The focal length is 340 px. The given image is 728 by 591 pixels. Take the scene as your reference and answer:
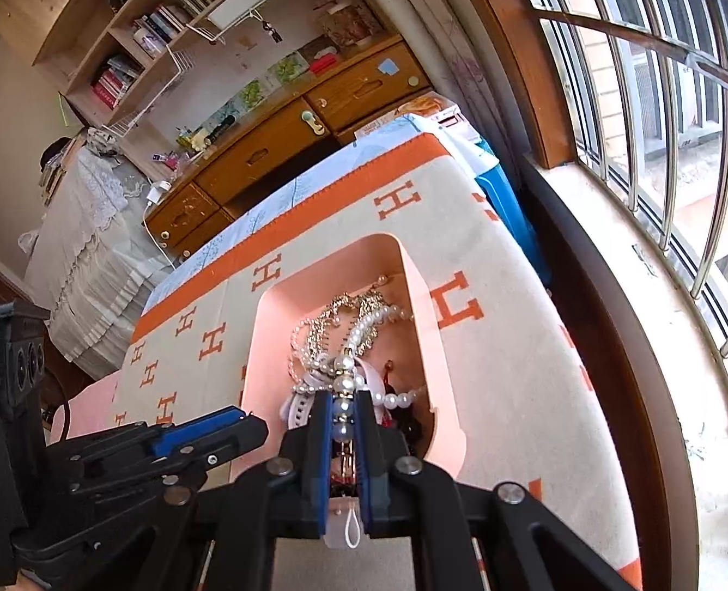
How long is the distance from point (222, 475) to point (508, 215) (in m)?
0.742

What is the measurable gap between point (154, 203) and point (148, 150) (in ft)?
1.170

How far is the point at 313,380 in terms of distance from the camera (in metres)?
0.202

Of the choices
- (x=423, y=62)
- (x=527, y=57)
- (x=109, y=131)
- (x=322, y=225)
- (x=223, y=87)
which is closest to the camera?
(x=322, y=225)

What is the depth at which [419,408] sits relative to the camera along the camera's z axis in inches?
7.01

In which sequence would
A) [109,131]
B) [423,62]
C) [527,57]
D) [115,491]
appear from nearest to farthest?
[115,491], [527,57], [423,62], [109,131]

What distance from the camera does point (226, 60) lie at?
1.121 metres

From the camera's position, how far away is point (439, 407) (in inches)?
5.42

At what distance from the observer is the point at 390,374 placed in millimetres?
212

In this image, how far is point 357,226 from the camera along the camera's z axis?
0.339 metres

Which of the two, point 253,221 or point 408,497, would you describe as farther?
point 253,221

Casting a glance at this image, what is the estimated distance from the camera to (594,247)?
562 mm

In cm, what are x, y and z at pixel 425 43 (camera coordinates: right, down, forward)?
(18.3, -69.6, 71.3)

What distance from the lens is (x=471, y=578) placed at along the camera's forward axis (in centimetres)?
4.1

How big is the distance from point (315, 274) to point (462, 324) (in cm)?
12.1

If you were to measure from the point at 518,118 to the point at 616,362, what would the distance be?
0.671 meters

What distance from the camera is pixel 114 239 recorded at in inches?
44.71

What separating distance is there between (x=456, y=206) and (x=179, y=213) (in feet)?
3.832

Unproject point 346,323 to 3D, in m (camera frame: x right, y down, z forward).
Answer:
(-0.014, 0.022, 0.259)

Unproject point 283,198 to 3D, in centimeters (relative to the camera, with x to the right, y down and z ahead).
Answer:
(-12.7, -15.7, 51.0)

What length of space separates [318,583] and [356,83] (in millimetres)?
1038

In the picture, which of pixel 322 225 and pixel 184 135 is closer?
pixel 322 225

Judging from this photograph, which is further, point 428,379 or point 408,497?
point 428,379
